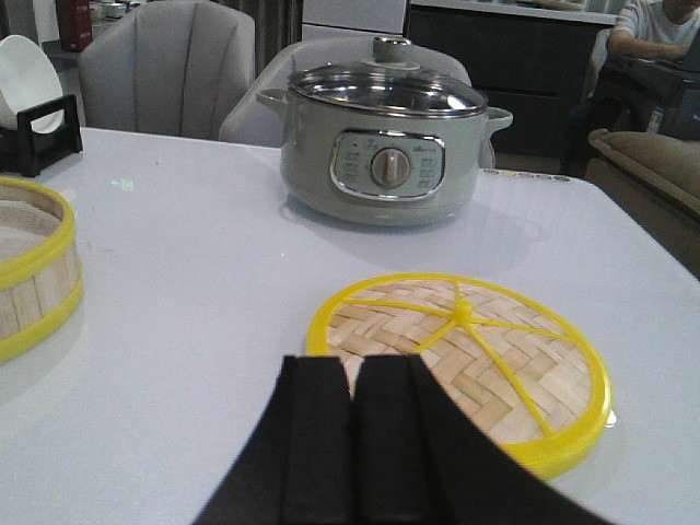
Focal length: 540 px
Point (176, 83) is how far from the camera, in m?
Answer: 1.511 metres
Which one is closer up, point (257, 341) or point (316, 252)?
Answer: point (257, 341)
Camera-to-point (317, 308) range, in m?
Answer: 0.465 metres
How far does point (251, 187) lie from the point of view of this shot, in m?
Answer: 0.708 metres
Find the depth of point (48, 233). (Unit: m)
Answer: 0.469 metres
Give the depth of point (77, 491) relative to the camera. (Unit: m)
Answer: 0.286 metres
